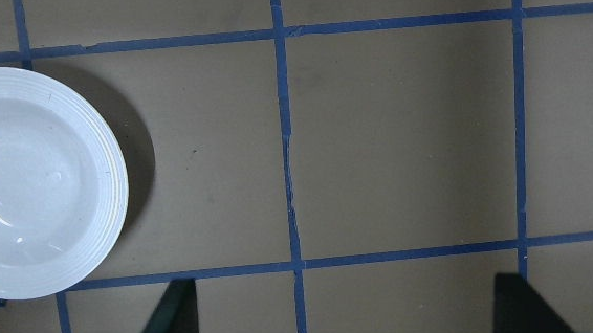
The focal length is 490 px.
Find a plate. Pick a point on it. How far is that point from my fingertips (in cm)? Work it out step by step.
Where the fingertips would meet: at (341, 286), depth ≈ 16.0 cm
Plate: at (48, 189), depth ≈ 48.0 cm
Ahead = object depth - fingertip depth = 48.0 - 16.0 = 32.0 cm
Right of the fingertips ≈ -26.5 cm
Down from the fingertips ≈ 1.9 cm
Straight-line distance = √(ahead² + right² + down²) = √(32.0² + (-26.5)² + 1.9²) = 41.6 cm
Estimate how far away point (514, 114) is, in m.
0.498
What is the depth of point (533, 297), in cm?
12.9
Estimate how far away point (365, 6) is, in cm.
47.9
